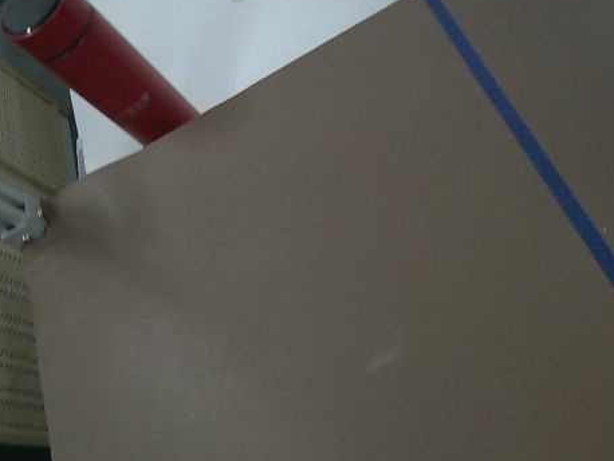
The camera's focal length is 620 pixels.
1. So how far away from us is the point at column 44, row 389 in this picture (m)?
approx. 0.462 metres
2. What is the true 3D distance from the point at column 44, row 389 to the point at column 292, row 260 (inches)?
approx. 8.5 inches
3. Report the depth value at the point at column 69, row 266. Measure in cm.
approx. 48.8 centimetres
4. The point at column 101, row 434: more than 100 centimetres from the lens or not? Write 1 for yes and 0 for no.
0
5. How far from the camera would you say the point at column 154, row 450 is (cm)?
approx. 41.4 centimetres
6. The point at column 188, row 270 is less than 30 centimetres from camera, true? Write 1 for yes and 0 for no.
0
